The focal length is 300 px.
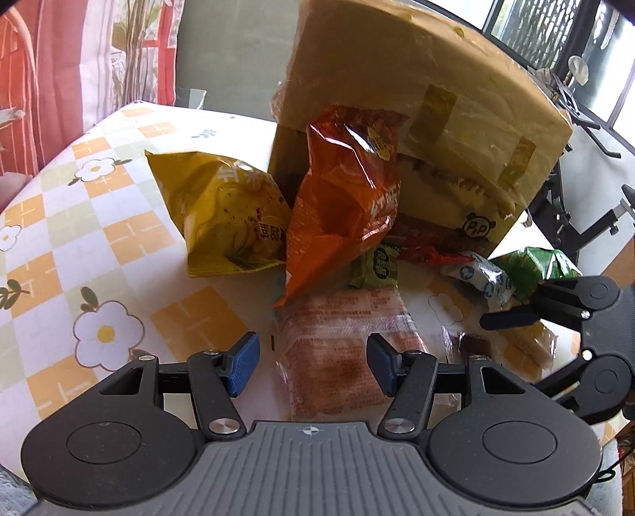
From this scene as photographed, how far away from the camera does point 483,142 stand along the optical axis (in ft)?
0.72

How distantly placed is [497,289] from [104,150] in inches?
19.97

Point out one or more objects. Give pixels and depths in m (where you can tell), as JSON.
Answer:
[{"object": "yellow chip bag", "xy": [226, 214], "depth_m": 0.164}, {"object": "small green packet", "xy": [375, 266], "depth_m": 0.257}, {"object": "cardboard box", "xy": [437, 99], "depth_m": 0.196}, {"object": "clear-wrapped biscuit pack", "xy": [349, 341]}, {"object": "orange corn chip bag", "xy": [341, 202], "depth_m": 0.149}]

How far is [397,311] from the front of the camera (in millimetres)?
193

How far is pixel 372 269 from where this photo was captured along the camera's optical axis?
25.4 cm

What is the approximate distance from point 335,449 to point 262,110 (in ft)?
5.00

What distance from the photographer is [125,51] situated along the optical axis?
365 millimetres

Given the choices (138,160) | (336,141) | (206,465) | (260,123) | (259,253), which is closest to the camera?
(206,465)

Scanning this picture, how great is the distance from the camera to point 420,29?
0.15m

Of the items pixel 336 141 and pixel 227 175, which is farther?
pixel 227 175

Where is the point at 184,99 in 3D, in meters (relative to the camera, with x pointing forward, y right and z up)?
(0.925, -0.485, 0.657)

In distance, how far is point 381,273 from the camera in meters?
0.25

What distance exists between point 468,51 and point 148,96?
0.67 meters

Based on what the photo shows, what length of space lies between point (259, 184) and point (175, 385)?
0.464 ft

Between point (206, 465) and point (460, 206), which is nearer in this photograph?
point (206, 465)

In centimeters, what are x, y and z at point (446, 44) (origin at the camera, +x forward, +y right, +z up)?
(15.9, 10.3, 17.2)

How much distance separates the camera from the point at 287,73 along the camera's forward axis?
7.82 inches

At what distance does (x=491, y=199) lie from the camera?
265mm
